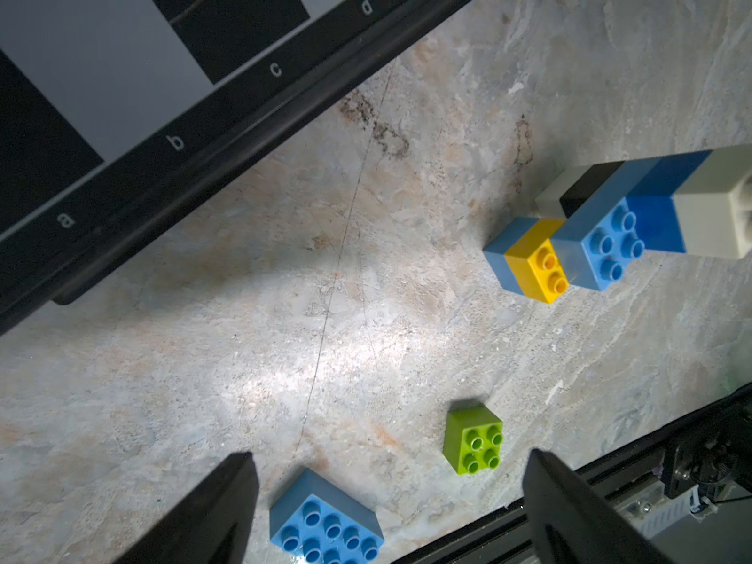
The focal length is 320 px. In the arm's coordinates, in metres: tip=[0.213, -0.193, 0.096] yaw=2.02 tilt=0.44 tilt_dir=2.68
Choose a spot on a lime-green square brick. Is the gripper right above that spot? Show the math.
Lime-green square brick: at (476, 439)
Where the gripper would land: (332, 351)
Gap right in the image ~ 0.086 m
Gap up in the image ~ -0.061 m
Image right, in the arm's axes = (cos(yaw), sin(yaw)) = (cos(2.02), sin(2.02)) = (-0.434, 0.901)
Image up, in the arm's axes = (-sin(yaw), cos(yaw)) = (-0.901, -0.434)
Move = gap right * image right + gap up * image up = 0.086 * (-0.434, 0.901) + (-0.061) * (-0.901, -0.434) = (0.018, 0.104) m
New position = tip + move = (0.213, -0.193) + (0.018, 0.104) = (0.231, -0.089) m
Length of the move = sqrt(0.018**2 + 0.104**2) = 0.106 m
Lined up (within 0.02 m)? 0.106 >= 0.02, so no
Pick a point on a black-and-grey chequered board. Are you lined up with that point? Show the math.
Black-and-grey chequered board: at (90, 97)
Where the gripper would land: (332, 351)
Gap right in the image ~ -0.074 m
Gap up in the image ~ 0.101 m
Image right, in the arm's axes = (cos(yaw), sin(yaw)) = (cos(2.02), sin(2.02)) = (-0.434, 0.901)
Image up, in the arm's axes = (-sin(yaw), cos(yaw)) = (-0.901, -0.434)
Move = gap right * image right + gap up * image up = -0.074 * (-0.434, 0.901) + 0.101 * (-0.901, -0.434) = (-0.059, -0.111) m
New position = tip + move = (0.213, -0.193) + (-0.059, -0.111) = (0.154, -0.304) m
Length of the move = sqrt((-0.059)**2 + (-0.111)**2) = 0.126 m
Lined up (within 0.02 m)? 0.126 >= 0.02, so no
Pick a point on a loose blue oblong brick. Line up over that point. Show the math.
Loose blue oblong brick: at (326, 525)
Where the gripper would land: (332, 351)
Gap right in the image ~ -0.010 m
Gap up in the image ~ -0.086 m
Image right, in the arm's axes = (cos(yaw), sin(yaw)) = (cos(2.02), sin(2.02)) = (-0.434, 0.901)
Image up, in the arm's axes = (-sin(yaw), cos(yaw)) = (-0.901, -0.434)
Move = gap right * image right + gap up * image up = -0.010 * (-0.434, 0.901) + (-0.086) * (-0.901, -0.434) = (0.082, 0.028) m
New position = tip + move = (0.213, -0.193) + (0.082, 0.028) = (0.295, -0.165) m
Length of the move = sqrt(0.082**2 + 0.028**2) = 0.087 m
Lined up before the move (within 0.02 m)? 0.087 >= 0.02, so no
